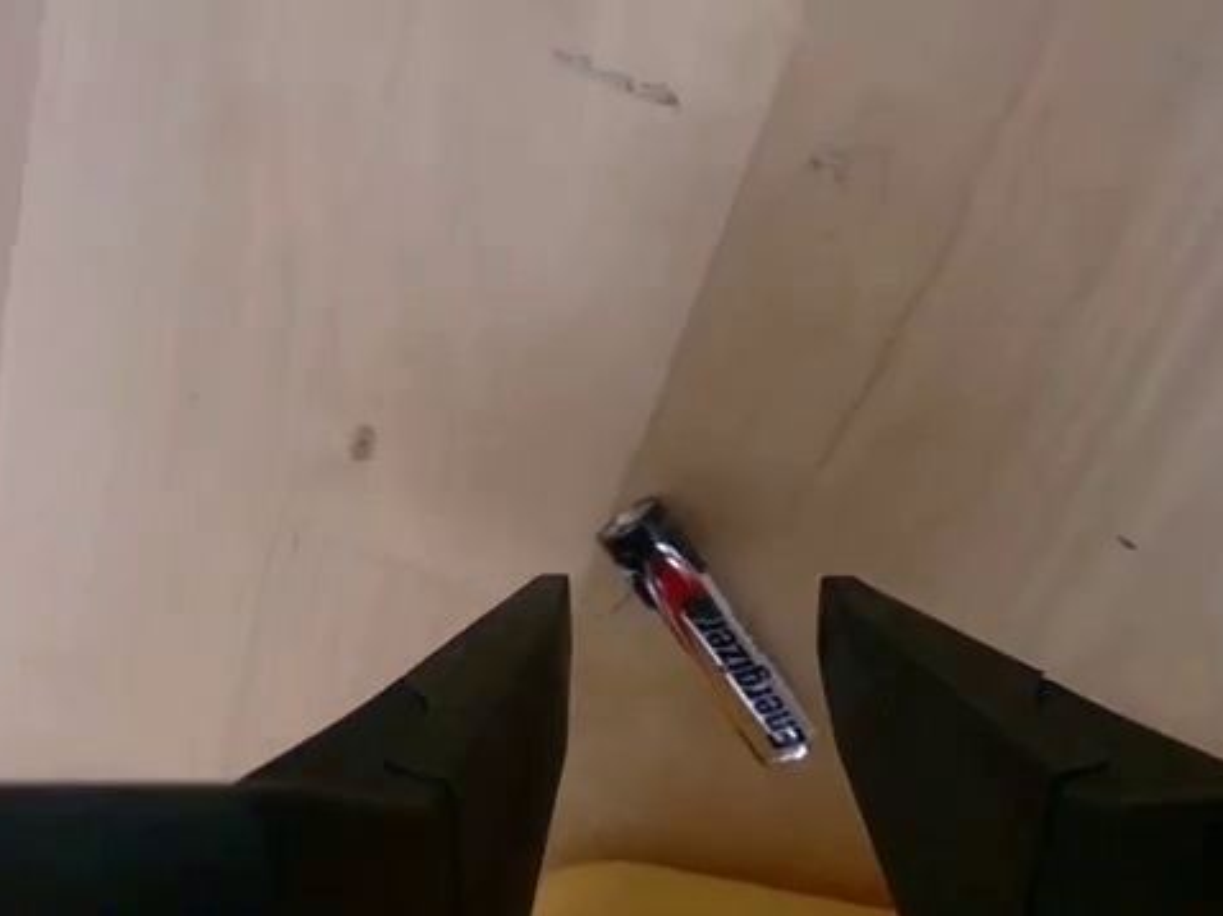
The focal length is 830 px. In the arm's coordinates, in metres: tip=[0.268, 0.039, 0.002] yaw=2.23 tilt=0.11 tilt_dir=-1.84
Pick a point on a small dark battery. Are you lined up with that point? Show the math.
Small dark battery: at (720, 671)
Spot straight below the gripper: (711, 589)
Offset right in the image: about 0.002 m
Offset up in the image: about -0.013 m
Image right, in the arm's axes = (cos(yaw), sin(yaw)) = (cos(2.23), sin(2.23)) = (-0.612, 0.790)
Image up, in the arm's axes = (-sin(yaw), cos(yaw)) = (-0.790, -0.612)
Move = offset right * image right + offset up * image up = 0.002 * (-0.612, 0.790) + (-0.013) * (-0.790, -0.612) = (0.009, 0.010) m
Goal = tip + move = (0.268, 0.039) + (0.009, 0.010) = (0.277, 0.049) m
Distance to move = sqrt(0.009^2 + 0.010^2) = 0.013 m
Lined up (within 0.02 m)? 0.013 < 0.02, so yes
